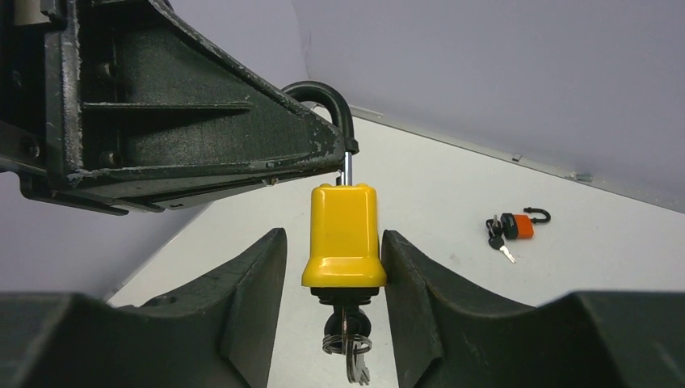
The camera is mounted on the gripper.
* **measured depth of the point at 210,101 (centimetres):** 11.6
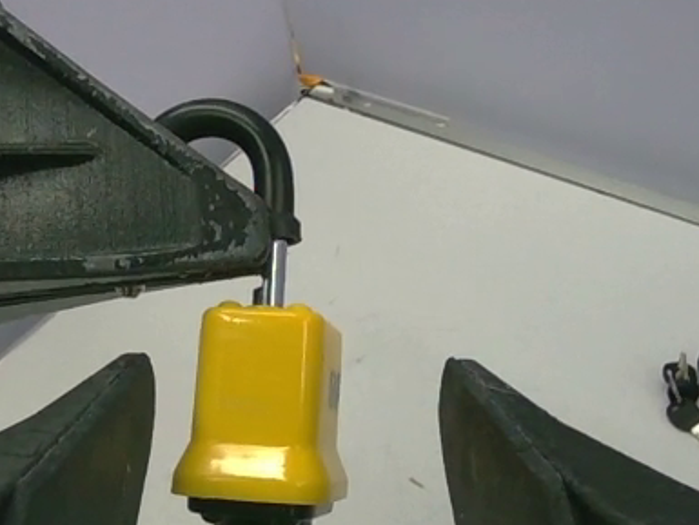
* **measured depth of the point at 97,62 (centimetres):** 74.7
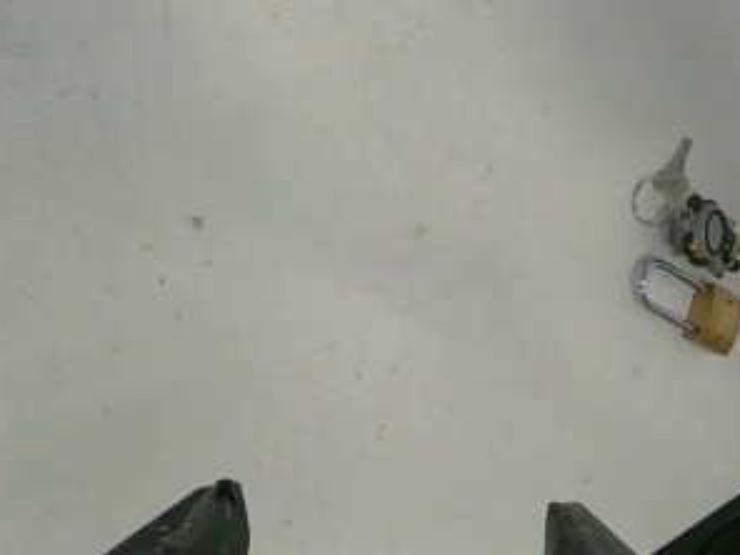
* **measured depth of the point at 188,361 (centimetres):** 37.3
